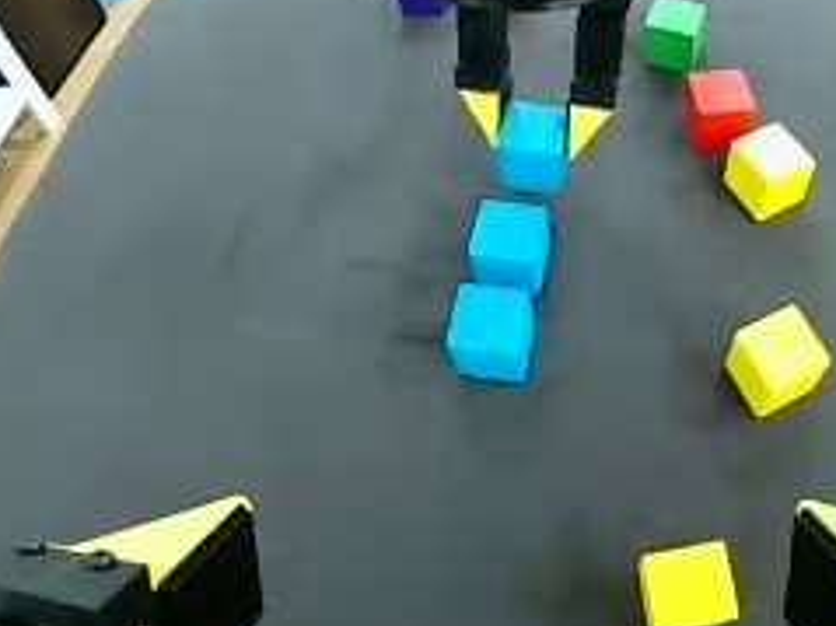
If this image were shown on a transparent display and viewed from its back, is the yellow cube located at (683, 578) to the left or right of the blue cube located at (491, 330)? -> left
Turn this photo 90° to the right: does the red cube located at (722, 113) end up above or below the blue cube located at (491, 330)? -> below
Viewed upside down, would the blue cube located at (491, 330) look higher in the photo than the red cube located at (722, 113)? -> yes
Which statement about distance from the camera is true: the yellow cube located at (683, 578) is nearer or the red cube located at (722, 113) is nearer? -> the yellow cube is nearer
